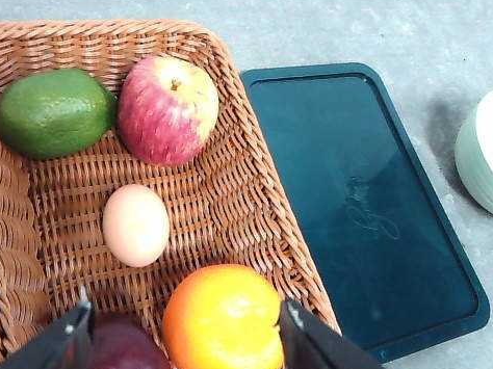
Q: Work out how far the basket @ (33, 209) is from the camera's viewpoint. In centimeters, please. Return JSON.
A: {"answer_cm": 33.0}
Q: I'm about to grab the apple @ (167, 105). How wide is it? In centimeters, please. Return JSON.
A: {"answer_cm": 6.7}
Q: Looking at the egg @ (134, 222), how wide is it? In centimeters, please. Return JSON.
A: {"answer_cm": 4.3}
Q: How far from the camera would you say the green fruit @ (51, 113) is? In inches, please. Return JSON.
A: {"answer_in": 12.0}
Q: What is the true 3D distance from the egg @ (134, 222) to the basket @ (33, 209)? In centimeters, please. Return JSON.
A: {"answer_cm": 7.8}
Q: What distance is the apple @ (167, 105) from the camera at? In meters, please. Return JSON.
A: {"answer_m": 0.311}
